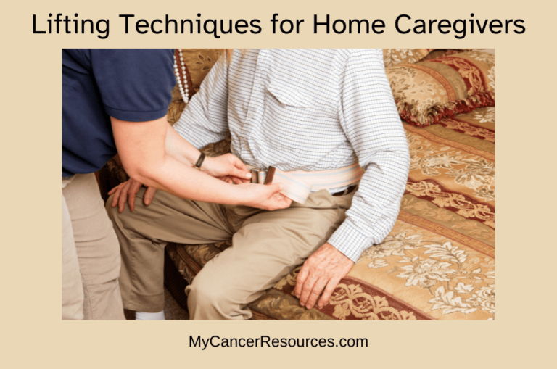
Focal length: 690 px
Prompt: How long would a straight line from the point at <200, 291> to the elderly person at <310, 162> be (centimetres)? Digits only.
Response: 50

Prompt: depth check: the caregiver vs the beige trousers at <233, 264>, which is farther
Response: beige trousers

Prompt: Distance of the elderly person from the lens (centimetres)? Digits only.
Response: 205

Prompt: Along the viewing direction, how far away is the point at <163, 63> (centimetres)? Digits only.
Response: 150

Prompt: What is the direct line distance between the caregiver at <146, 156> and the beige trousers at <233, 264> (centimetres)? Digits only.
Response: 46

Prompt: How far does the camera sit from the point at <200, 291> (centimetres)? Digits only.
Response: 186

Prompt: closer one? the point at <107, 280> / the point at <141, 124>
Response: point at <141, 124>

